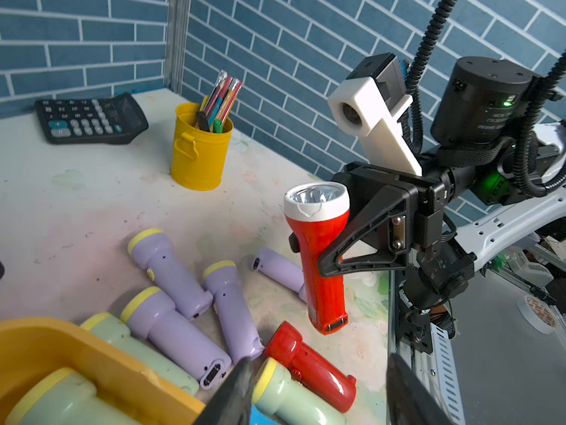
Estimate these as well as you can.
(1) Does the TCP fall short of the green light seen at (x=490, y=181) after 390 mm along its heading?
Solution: No
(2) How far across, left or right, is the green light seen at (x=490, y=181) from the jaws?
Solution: Right by 171 mm
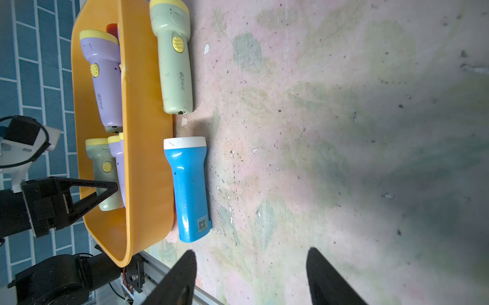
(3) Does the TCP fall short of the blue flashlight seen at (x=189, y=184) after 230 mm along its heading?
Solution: No
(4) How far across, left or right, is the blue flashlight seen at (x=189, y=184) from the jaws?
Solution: Left by 67 mm
